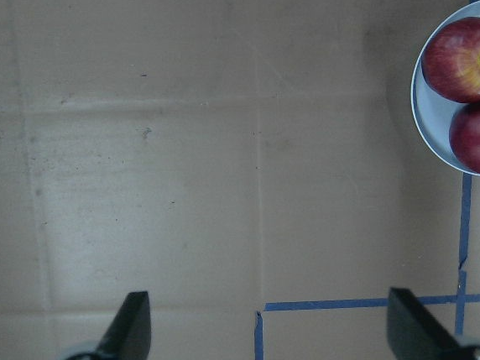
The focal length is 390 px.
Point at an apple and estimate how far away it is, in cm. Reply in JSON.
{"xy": [464, 54], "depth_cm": 34.6}
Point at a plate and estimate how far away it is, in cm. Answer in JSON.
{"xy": [434, 112], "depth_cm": 41.1}
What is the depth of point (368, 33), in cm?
40.8
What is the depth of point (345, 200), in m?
0.432
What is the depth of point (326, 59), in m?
0.411
